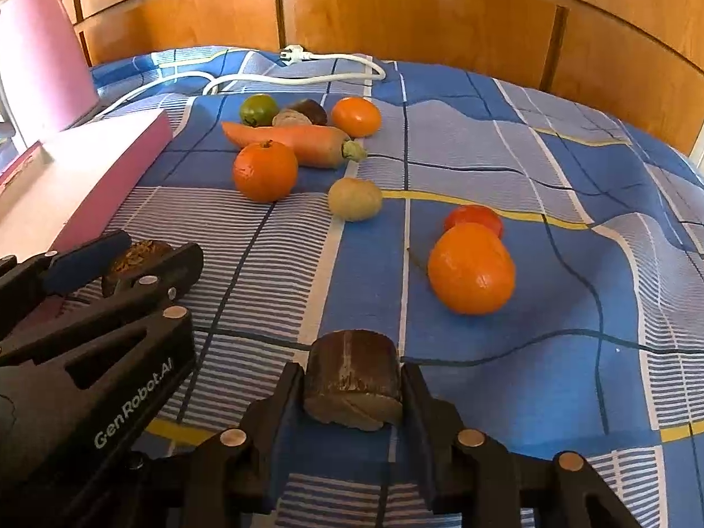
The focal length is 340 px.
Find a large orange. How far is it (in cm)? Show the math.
Location: (470, 270)
Edges: (443, 234), (498, 308)
Apparent span = sqrt((498 - 443)^2 + (308 - 234)^2) = 92 px
Physical span ≈ 3.9 cm
Distance = focal length * physical span / apparent span = 340 * 3.9 / 92 = 14.4 cm
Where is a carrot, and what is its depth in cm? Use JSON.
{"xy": [322, 147], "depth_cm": 21.1}
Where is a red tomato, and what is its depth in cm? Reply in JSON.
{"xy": [474, 212], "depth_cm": 16.8}
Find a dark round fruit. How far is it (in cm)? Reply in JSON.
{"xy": [306, 106], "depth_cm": 23.3}
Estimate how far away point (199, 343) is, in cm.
13.4
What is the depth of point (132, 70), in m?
0.392
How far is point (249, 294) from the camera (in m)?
0.152
